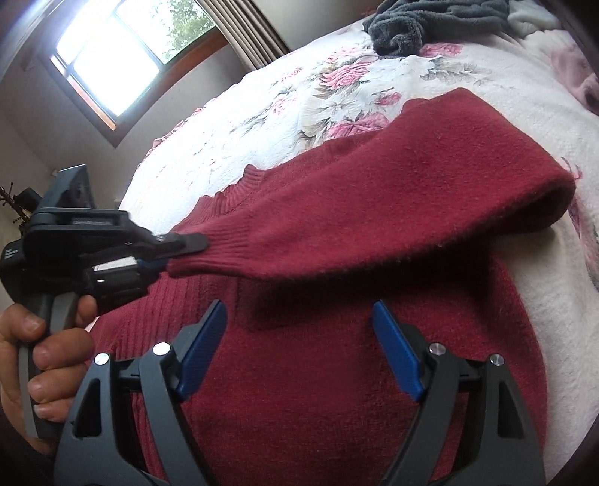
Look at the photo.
<question>Tell me the depth offset from the surface at (329, 441) to the cuff at (210, 251). In cm, please. Digits only.</question>
<answer>7.7</answer>
<question>Work out which of the surface at (121, 156) and the surface at (158, 264) is closer to the camera.</question>
<answer>surface at (158, 264)</answer>
